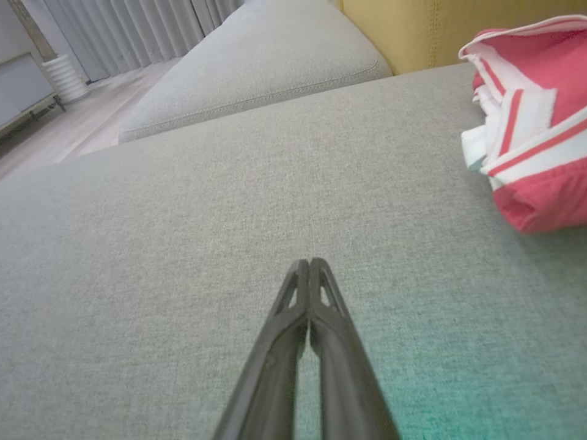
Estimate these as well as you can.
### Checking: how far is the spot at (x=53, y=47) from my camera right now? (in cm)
It's 310.4 centimeters away.

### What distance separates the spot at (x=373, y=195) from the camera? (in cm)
That's 18.0 centimeters.

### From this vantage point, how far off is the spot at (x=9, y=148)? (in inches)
90.8 inches or so.

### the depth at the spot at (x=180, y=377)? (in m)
Roughly 0.130 meters.

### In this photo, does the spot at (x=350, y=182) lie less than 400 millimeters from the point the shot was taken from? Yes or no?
yes

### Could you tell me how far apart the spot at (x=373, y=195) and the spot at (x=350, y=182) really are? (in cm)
I'd say 2.1 centimeters.

